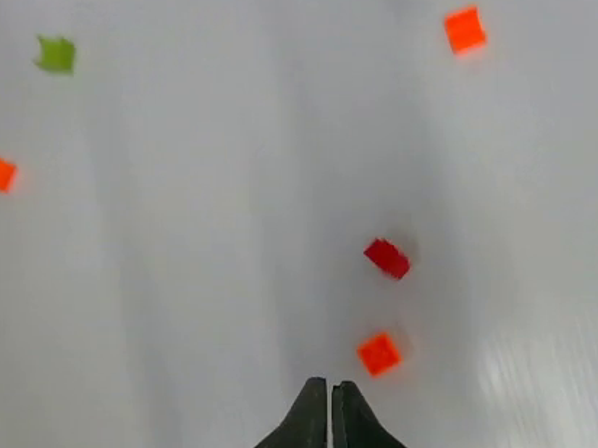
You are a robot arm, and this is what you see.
Operator: How wide is the orange lego at <462, 26>, so I know how far to open the claw? Reply in plain English.
Robot: Best guess: 0.6 inches.
Operator: Grasp planning: width of the orange brick at <378, 353>? Reply in plain English.
Robot: About 0.7 inches across.
Operator: From where this photo was taken, how far away is the orange brick at <378, 353>? Reply in plain English.
Robot: The depth is 10.4 inches.
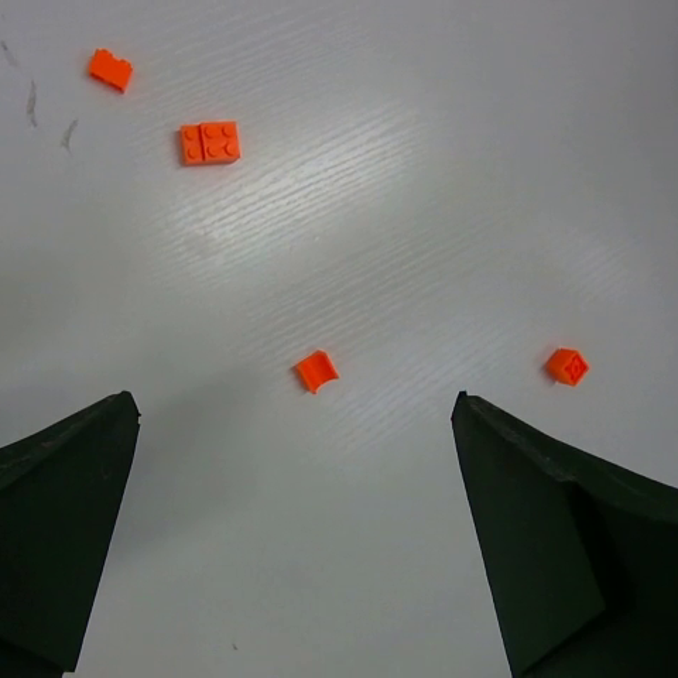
Operator: From where this photo was taken, how far away is the orange brick at <568, 366>? Reply in plain English.
Robot: The depth is 12.9 inches.
